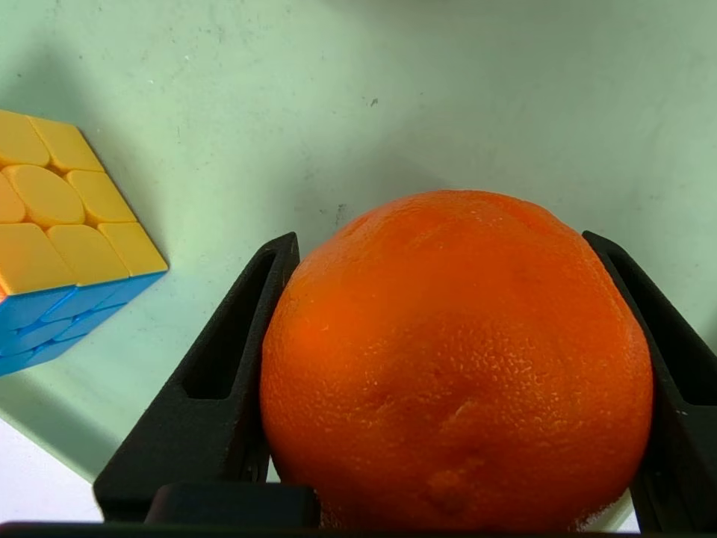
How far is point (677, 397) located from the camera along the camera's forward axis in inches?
3.05

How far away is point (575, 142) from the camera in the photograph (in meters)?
0.133

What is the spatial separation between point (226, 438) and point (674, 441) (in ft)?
0.234

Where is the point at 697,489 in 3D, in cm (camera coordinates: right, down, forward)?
(5.0, 3.3, 6.8)

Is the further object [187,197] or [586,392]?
[187,197]

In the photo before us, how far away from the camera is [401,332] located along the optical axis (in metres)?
0.073

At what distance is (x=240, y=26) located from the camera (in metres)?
0.150

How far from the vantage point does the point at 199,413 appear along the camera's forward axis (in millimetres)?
80

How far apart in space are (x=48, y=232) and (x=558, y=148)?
135 millimetres

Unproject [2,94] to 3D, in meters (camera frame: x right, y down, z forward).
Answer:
(-0.116, -0.057, 0.167)

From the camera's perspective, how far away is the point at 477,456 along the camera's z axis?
70 millimetres

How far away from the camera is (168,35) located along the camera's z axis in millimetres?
155

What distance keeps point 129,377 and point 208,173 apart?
0.248ft

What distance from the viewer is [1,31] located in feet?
0.541

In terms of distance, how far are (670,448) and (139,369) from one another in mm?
157

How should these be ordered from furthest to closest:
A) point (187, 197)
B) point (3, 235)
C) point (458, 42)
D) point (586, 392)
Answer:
point (187, 197) > point (458, 42) > point (3, 235) > point (586, 392)

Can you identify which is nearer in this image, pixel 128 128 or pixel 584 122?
pixel 584 122

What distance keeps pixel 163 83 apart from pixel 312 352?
0.392 ft

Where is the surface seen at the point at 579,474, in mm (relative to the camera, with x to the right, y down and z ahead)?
(33, 31, 70)

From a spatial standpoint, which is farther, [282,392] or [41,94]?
[41,94]

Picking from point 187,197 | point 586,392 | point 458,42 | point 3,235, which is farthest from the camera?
point 187,197

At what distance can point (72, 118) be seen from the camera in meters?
0.165

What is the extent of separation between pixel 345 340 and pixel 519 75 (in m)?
0.099
